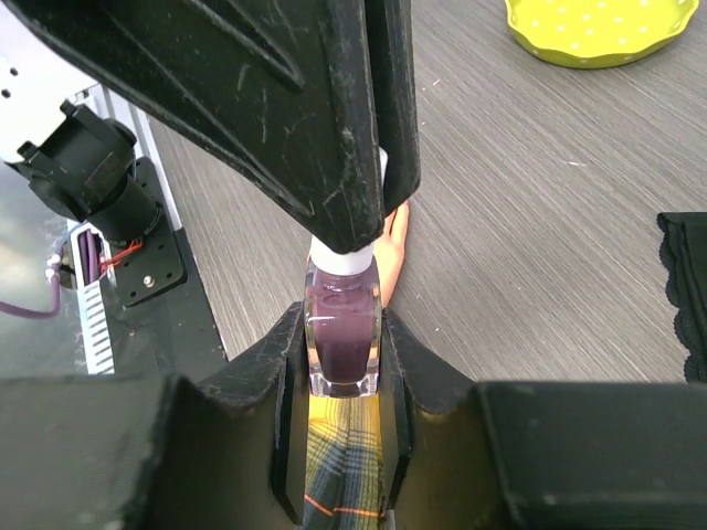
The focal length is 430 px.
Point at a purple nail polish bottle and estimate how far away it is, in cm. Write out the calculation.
Position in the image: (343, 289)
Opposite edges: (305, 317), (380, 317)
Apparent span = 380 - 305 = 75 px
Real span ~ 2.0 cm
Distance = focal length * real span / apparent span = 430 * 2.0 / 75 = 11.5 cm
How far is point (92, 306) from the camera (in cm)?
44.0
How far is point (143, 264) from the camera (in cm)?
44.7
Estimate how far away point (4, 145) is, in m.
0.324
